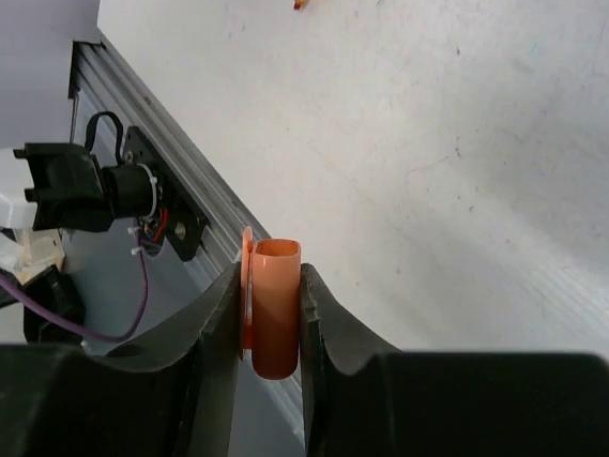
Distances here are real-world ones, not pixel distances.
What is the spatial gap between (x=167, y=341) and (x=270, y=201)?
296 millimetres

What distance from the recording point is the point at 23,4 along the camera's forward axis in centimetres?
56.2

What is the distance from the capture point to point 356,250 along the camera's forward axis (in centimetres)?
31.0

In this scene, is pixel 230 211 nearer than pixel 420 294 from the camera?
No

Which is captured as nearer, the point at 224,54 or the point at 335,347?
the point at 335,347

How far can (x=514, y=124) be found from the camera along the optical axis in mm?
224

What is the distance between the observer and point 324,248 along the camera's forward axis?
33.2 centimetres

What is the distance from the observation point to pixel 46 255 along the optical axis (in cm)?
82.7

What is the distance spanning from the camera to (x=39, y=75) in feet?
2.078

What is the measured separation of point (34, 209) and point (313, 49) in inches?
11.37

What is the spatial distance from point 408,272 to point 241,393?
258 millimetres

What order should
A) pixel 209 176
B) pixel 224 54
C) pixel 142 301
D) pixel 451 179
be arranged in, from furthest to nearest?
pixel 142 301 > pixel 209 176 > pixel 224 54 > pixel 451 179

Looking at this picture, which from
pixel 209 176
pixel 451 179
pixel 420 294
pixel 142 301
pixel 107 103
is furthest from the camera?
pixel 107 103

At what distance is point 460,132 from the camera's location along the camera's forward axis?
24.5cm

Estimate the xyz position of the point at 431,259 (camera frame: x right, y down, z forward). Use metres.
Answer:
(0.081, 0.020, 0.268)

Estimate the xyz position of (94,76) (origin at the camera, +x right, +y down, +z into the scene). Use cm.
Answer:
(-32.0, -23.2, 62.3)

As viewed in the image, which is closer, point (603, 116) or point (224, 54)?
point (603, 116)

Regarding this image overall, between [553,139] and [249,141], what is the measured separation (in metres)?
0.245

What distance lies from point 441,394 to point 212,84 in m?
0.421

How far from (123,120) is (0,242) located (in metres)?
0.497

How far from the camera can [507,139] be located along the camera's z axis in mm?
227

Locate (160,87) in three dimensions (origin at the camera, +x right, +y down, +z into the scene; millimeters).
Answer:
(-170, -166, 484)

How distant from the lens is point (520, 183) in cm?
22.6
